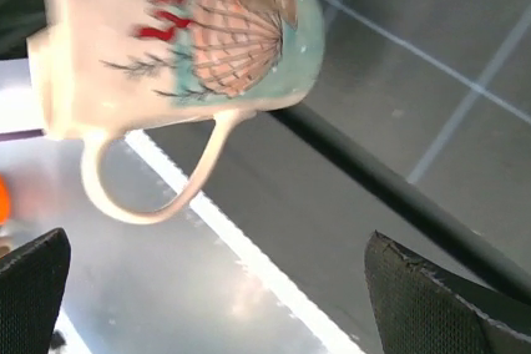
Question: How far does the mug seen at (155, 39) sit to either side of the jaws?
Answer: Approximately 27 millimeters left.

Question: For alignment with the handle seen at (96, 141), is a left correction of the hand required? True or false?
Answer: True

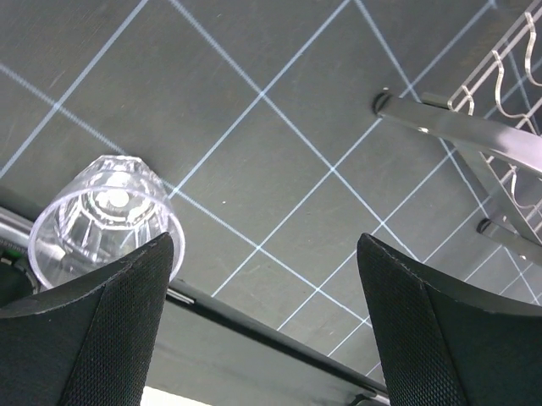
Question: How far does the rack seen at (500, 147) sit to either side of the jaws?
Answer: Approximately 147 millimeters right.

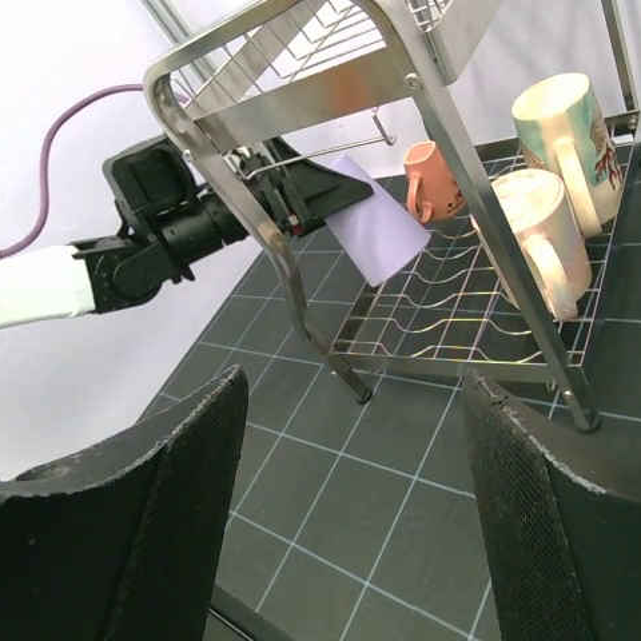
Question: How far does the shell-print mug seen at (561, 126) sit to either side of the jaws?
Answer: Approximately 186 millimeters right.

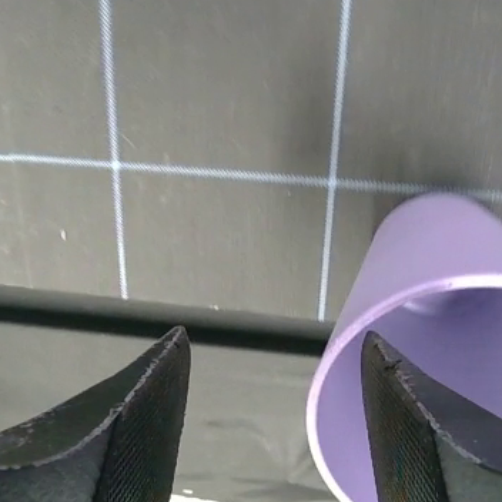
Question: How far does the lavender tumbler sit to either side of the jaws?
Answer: Approximately 40 millimeters right.

